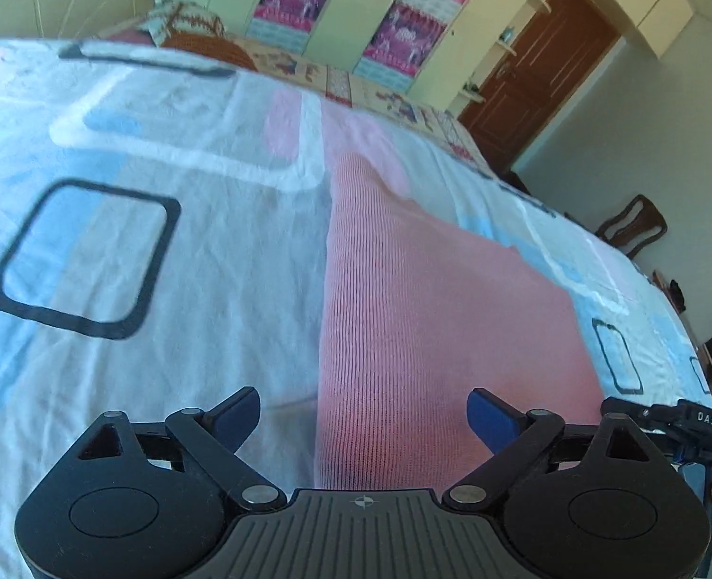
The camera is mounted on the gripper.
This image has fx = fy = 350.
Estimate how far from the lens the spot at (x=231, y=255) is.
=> 20.7 centimetres
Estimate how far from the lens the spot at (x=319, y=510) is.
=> 5.4 centimetres
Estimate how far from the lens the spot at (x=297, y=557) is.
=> 4.2 centimetres
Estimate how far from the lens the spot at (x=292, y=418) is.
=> 16.4 centimetres
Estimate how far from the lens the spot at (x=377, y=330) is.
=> 16.0 centimetres
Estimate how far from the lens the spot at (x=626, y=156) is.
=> 209.9 centimetres
